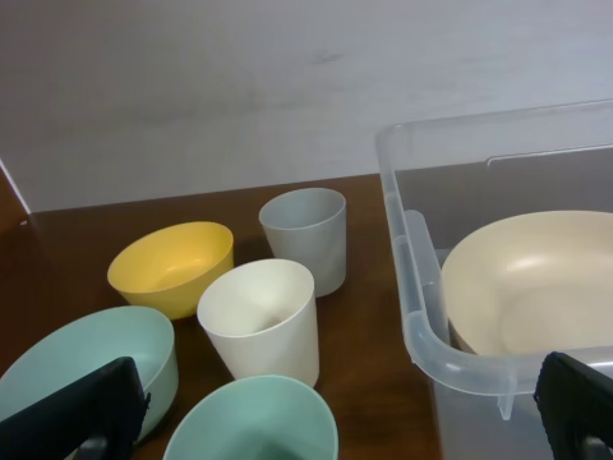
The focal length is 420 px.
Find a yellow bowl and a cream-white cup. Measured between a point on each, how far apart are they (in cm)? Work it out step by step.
Yellow bowl: pixel (162, 270), depth ≈ 44.4 cm
Cream-white cup: pixel (257, 304), depth ≈ 30.9 cm
Offset in the image plane ≈ 13.1 cm
Depth offset = 44.4 − 30.9 = 13.5 cm
Distance = √(offset in the image plane² + depth offset²) = √(13.1² + 13.5²) = 18.8 cm
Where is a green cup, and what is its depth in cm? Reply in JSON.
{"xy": [262, 419], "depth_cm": 21.4}
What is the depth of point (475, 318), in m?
0.29
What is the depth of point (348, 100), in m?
0.57
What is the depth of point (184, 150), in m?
0.61
